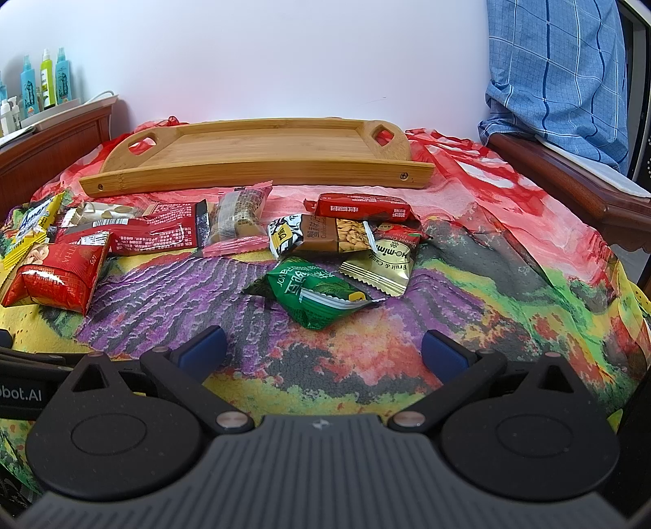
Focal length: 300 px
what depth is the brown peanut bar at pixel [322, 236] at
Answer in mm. 183 millimetres
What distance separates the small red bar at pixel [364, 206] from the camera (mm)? 217 millimetres
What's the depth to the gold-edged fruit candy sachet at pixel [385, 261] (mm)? 187 millimetres
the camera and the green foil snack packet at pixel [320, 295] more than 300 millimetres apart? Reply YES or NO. NO
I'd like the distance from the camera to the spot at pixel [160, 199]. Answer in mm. 260 millimetres
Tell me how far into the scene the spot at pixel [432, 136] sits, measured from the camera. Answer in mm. 622 millimetres
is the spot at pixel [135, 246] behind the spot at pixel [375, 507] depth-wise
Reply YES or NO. YES
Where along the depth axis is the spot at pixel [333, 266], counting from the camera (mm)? 188 millimetres
